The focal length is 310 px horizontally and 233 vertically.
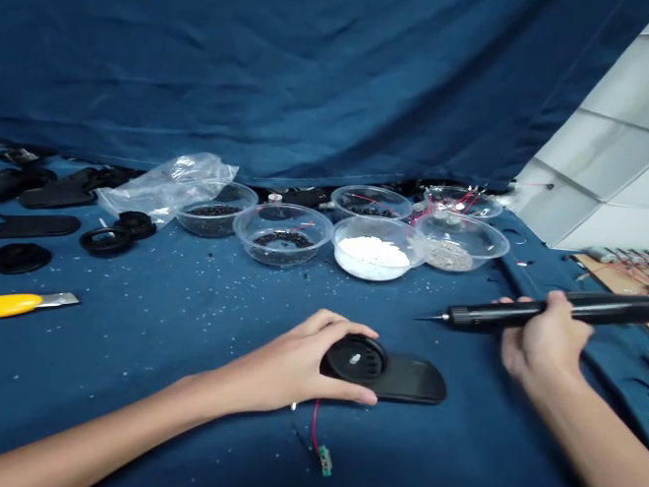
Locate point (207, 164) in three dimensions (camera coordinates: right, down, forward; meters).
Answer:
(-0.204, -0.182, 0.531)

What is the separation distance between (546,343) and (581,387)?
46 millimetres

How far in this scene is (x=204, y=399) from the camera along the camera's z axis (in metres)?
0.210

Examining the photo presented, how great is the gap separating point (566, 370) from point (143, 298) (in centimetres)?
43.2

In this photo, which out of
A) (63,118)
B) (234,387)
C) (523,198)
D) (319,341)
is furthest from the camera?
(523,198)

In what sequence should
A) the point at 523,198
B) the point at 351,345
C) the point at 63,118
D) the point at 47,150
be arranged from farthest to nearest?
the point at 523,198 > the point at 47,150 > the point at 63,118 > the point at 351,345

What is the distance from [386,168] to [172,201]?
15.28 inches

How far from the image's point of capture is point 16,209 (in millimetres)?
450

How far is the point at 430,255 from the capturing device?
19.63 inches

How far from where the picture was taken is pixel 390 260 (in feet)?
1.519

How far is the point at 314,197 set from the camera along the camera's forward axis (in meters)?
0.592

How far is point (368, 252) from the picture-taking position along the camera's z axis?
1.559 ft

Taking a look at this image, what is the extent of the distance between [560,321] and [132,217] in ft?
1.814

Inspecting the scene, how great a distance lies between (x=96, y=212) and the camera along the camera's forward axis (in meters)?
0.488

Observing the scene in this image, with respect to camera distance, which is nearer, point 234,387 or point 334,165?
point 234,387

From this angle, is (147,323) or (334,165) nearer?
(147,323)

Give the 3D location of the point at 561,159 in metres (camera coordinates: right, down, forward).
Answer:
(0.434, -0.204, 0.596)

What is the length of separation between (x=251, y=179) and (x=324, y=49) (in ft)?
0.884

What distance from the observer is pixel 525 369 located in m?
0.288

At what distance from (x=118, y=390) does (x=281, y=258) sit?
10.33 inches

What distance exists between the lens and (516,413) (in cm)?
31.0

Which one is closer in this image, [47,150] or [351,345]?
[351,345]

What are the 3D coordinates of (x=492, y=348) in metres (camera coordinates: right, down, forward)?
(0.198, 0.165, 0.375)
